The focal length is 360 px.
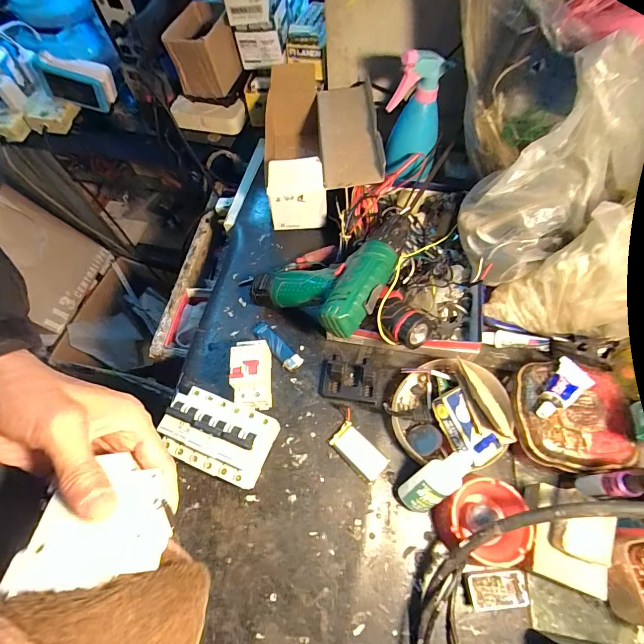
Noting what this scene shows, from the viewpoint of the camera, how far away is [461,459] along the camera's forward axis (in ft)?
1.21

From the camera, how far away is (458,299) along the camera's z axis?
512mm

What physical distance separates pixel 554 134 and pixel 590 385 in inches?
10.59

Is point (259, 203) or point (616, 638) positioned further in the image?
point (259, 203)

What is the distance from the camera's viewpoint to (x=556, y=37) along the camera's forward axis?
0.33 meters

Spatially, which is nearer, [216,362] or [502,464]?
[502,464]

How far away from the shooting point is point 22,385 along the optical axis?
22.6 centimetres

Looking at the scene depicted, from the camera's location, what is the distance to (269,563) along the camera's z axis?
1.255ft

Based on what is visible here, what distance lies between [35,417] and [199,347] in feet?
0.96

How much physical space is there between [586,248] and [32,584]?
51.8cm

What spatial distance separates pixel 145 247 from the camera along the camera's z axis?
1.20 m

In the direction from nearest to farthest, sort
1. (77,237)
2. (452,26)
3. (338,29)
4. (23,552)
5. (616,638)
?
(23,552), (616,638), (452,26), (338,29), (77,237)

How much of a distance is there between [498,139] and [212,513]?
23.20 inches

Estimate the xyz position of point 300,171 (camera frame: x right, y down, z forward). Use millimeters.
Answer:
(-30, -204, 492)

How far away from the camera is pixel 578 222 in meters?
0.40

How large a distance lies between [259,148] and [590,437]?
682 mm

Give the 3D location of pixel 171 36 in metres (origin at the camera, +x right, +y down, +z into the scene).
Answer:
(-0.246, -0.464, 0.596)

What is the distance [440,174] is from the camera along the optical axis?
2.113 feet

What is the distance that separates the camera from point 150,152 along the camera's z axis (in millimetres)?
789

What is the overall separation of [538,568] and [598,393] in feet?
0.63

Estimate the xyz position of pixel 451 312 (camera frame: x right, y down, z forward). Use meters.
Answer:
(0.180, -0.014, 0.504)

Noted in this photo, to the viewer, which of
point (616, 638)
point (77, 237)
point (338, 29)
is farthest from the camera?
point (77, 237)
